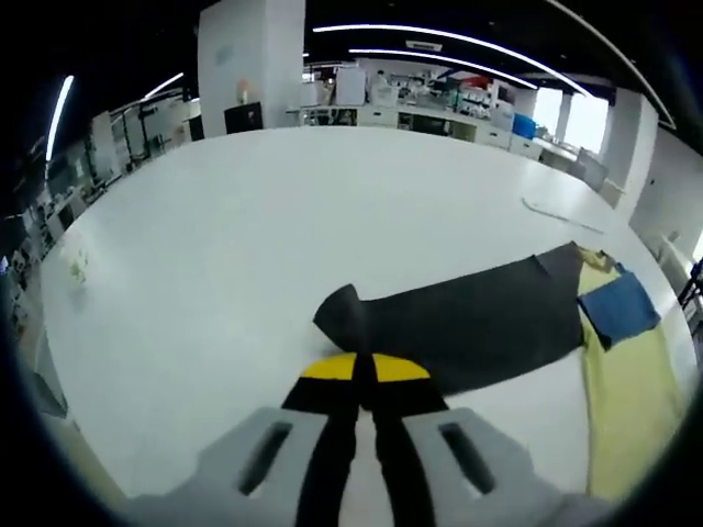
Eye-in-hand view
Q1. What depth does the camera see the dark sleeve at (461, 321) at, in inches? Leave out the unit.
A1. 7.2

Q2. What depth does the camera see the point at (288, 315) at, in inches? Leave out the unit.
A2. 7.6

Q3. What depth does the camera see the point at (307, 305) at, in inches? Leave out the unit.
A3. 8.0

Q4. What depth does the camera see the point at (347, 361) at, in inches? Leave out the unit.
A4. 3.9

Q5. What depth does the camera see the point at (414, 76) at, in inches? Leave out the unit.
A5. 186.9

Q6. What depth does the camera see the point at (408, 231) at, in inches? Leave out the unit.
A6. 11.6

